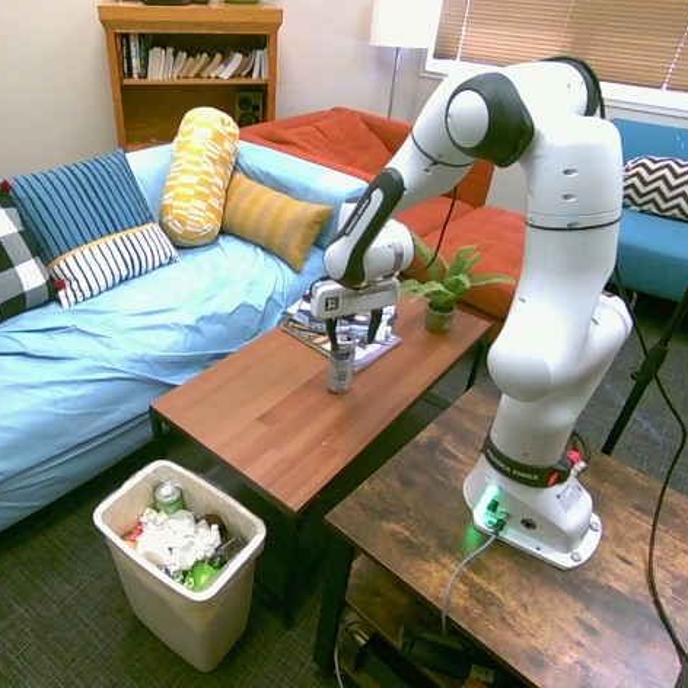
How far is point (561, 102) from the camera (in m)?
0.71
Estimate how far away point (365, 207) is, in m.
0.96
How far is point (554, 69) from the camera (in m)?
0.71
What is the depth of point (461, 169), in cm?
87.5
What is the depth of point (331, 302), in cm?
122.3
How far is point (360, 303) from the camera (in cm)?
124.6
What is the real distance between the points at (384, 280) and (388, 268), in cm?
15.0
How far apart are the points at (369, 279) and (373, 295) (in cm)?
18.0
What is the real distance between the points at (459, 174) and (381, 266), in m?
0.23
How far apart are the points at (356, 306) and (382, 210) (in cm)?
34.3
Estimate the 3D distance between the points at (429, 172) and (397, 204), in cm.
7.0
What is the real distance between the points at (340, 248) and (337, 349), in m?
0.33
